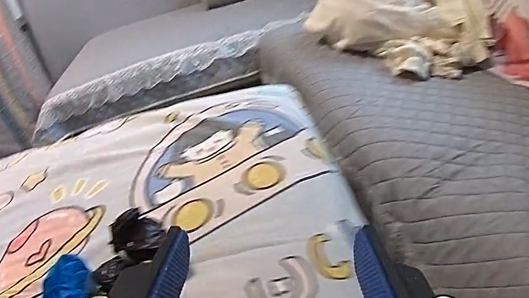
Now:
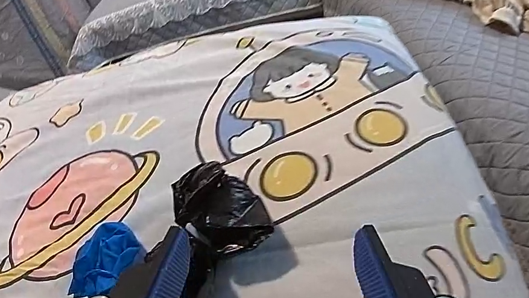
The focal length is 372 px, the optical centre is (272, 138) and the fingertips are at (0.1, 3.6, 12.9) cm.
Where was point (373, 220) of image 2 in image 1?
[248, 241]
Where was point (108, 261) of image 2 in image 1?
[67, 279]
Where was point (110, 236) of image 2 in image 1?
[67, 262]
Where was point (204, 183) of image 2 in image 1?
[125, 221]
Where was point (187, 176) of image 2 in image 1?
[118, 219]
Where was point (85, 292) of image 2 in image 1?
out of view
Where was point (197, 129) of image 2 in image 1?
[132, 187]
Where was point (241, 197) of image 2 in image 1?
[151, 230]
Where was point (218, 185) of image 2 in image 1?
[134, 222]
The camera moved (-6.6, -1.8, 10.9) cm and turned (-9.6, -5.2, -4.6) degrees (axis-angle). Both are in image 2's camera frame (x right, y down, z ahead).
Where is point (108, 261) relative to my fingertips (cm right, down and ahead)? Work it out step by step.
Match in image 1: (67, 279)
Lens distortion: too large to triangulate
Depth by eye ≈ 23.3 cm
Right of the camera ≈ -11.6 cm
Down from the camera ≈ 8.7 cm
From the fingertips = (right, down, depth) - fingertips = (-11.6, 8.7, 23.3) - (0.1, 3.6, 12.9) = (-11.7, 5.1, 10.4) cm
Between the fingers? no
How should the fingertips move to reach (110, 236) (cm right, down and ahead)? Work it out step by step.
Match in image 1: (67, 262)
Lens distortion: too large to triangulate
Depth by eye ≈ 25.0 cm
Right of the camera ≈ -12.1 cm
Down from the camera ≈ 7.3 cm
From the fingertips = (right, down, depth) - fingertips = (-12.1, 7.3, 25.0) - (0.1, 3.6, 12.9) = (-12.2, 3.7, 12.1) cm
Between the fingers? no
